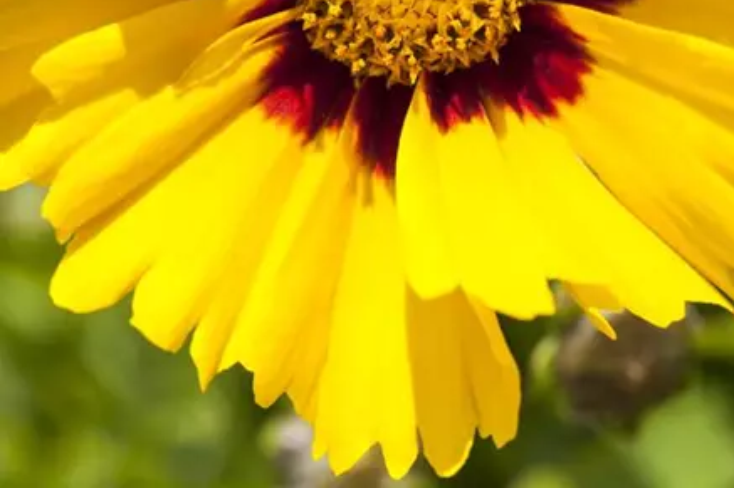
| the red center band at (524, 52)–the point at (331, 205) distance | 1.3 cm |
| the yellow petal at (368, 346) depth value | 11.5 cm |
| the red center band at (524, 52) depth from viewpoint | 12.2 cm |
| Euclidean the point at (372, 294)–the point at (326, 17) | 1.5 cm |
